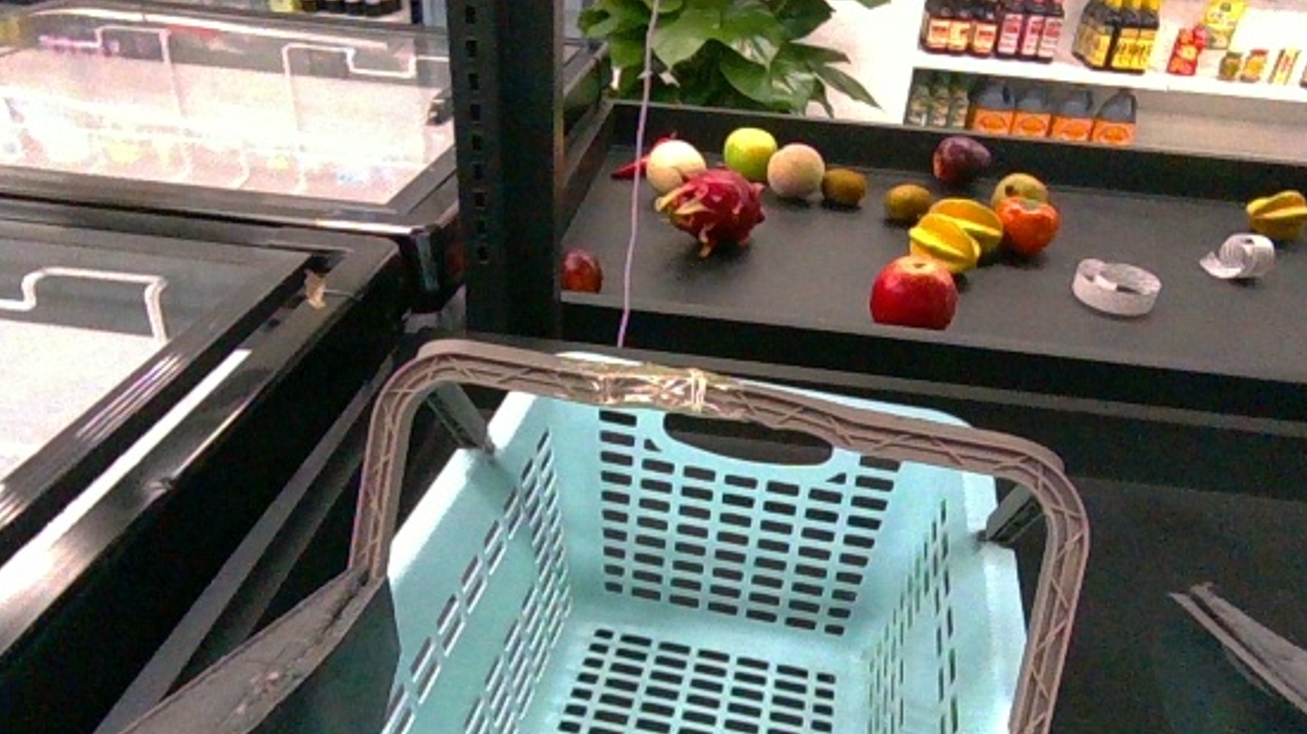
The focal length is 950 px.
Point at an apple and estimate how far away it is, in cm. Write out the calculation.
Location: (913, 293)
Edge pixels: (874, 286), (956, 296)
Apparent size = sqrt((956 - 874)**2 + (296 - 286)**2) = 83 px
Real size ~ 9.4 cm
Distance = focal length * real size / apparent size = 950 * 9.4 / 83 = 107.6 cm
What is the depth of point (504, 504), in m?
0.552
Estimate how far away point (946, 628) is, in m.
0.504
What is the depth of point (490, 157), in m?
0.825
